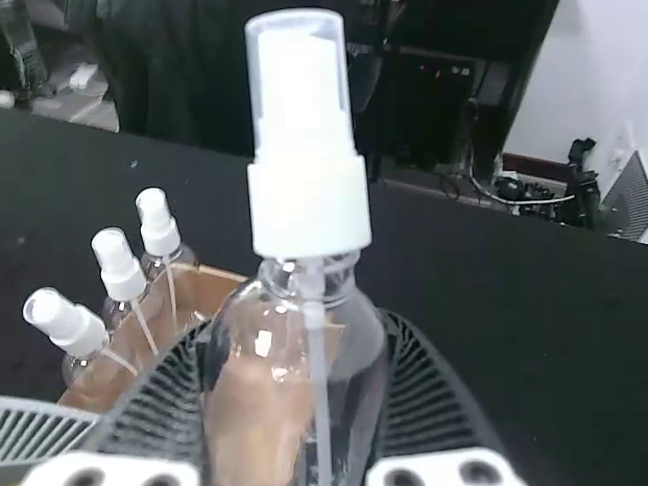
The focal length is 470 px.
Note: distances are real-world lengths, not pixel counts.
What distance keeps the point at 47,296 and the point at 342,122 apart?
0.203 metres

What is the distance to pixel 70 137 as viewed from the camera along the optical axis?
0.566 m

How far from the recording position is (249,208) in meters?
0.490

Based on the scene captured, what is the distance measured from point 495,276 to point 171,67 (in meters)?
0.597

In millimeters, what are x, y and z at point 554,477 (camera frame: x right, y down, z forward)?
(153, 155, 318)

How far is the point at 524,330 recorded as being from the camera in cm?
39.6

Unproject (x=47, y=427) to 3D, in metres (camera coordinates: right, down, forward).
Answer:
(-0.080, 0.054, 0.137)

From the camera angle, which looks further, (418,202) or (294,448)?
(418,202)

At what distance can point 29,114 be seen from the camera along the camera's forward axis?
1.961ft

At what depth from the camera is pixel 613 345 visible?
1.276 ft

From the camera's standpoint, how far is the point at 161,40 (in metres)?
0.718

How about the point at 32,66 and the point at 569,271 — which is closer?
the point at 569,271

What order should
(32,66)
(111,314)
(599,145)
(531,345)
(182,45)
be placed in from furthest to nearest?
(32,66), (599,145), (182,45), (531,345), (111,314)

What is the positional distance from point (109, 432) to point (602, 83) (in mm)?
1542

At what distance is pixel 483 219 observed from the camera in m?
0.487

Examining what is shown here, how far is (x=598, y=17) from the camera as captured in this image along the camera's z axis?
1.254 metres

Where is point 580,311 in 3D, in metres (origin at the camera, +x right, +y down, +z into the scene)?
(0.220, 0.058, 0.411)

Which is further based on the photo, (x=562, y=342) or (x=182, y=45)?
(x=182, y=45)

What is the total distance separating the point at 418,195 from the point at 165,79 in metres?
0.493

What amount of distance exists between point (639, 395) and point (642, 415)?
0.016m

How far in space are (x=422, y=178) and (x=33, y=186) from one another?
3.996 ft

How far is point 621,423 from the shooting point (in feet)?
1.130

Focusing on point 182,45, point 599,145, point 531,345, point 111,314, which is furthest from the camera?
point 599,145
